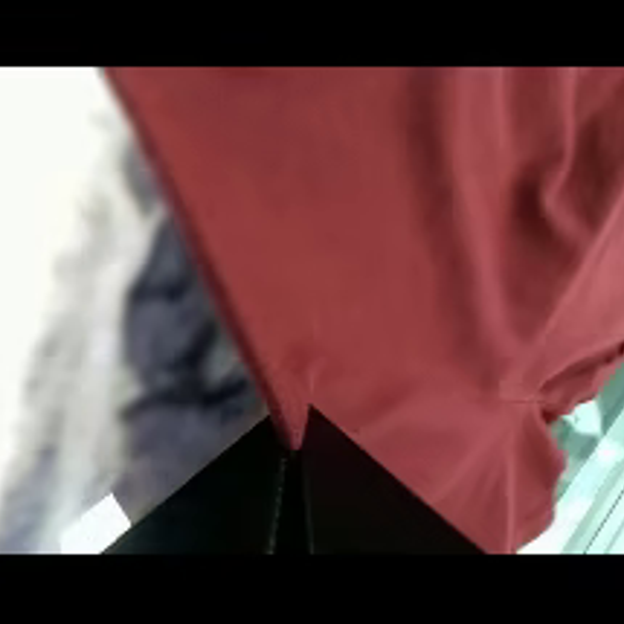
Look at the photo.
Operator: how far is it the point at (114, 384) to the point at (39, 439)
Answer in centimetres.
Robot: 2.5 cm
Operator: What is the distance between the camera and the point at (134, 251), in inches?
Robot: 7.6 in
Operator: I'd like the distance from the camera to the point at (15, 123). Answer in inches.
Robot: 6.4 in
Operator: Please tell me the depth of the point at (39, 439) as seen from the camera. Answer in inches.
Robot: 7.3 in
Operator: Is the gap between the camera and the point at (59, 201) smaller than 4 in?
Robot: no
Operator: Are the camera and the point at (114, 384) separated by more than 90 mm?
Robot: yes
